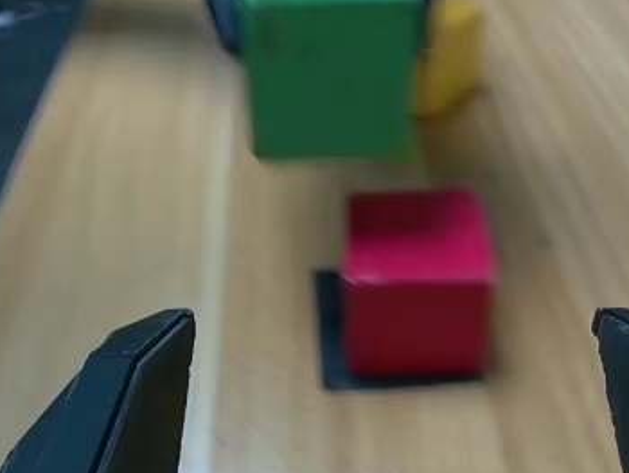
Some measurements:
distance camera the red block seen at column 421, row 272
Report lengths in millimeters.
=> I'd say 188 mm.
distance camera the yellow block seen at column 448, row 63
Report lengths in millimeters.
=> I'd say 299 mm.
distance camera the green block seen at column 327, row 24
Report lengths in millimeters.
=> I'd say 159 mm.
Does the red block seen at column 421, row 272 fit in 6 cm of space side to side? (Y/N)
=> Y
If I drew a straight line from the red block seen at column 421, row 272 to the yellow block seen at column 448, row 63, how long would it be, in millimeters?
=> Around 148 mm, point to point.
